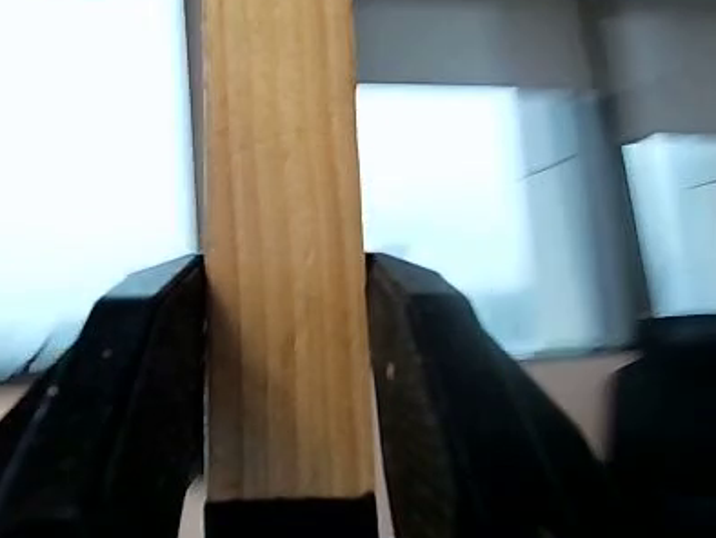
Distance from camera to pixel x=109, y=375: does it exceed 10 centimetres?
No
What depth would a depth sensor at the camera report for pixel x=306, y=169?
9.8 centimetres
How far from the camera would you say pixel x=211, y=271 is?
9.4 centimetres
